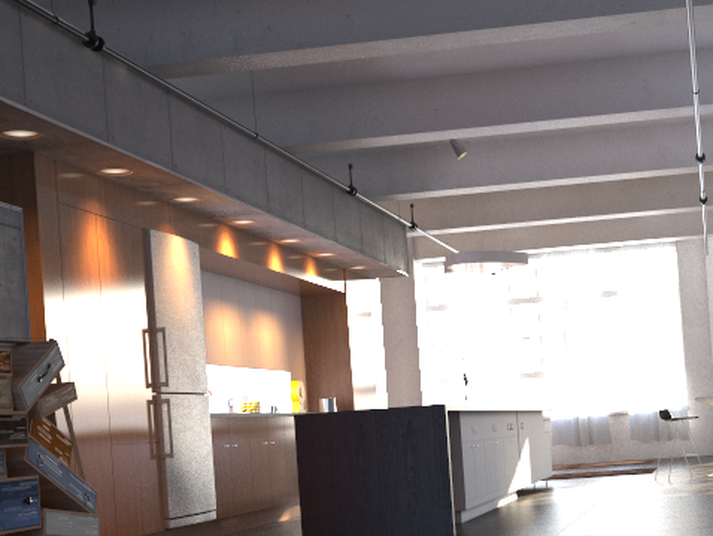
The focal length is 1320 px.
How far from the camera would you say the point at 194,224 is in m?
11.4

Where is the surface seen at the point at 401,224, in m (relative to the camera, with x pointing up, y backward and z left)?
(0.53, -16.51, -0.57)

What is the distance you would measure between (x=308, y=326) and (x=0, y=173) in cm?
705

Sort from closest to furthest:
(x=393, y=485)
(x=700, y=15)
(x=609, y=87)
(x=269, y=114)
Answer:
(x=700, y=15) → (x=393, y=485) → (x=609, y=87) → (x=269, y=114)

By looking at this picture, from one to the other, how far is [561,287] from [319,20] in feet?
46.9

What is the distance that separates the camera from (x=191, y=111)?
10.2 meters

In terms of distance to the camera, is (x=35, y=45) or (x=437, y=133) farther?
(x=437, y=133)

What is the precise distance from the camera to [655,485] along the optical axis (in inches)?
547

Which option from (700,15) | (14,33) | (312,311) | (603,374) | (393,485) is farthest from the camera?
(603,374)

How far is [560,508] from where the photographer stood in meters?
11.5

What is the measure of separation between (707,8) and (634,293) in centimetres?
1428

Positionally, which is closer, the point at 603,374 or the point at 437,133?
the point at 437,133

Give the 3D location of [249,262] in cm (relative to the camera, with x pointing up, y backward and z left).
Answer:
(4, -1256, 97)

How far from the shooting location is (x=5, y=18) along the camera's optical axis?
305 inches

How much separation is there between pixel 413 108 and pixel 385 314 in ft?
29.5

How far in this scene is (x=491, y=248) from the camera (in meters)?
20.8

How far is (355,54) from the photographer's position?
9682 millimetres

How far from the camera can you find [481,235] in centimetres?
2081

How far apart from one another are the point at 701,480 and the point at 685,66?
16.6 ft

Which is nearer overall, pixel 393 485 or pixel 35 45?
pixel 35 45

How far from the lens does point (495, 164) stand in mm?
14999

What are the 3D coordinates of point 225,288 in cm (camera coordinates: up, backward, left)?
(-22, -1345, 127)

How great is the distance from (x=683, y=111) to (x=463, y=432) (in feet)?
11.8
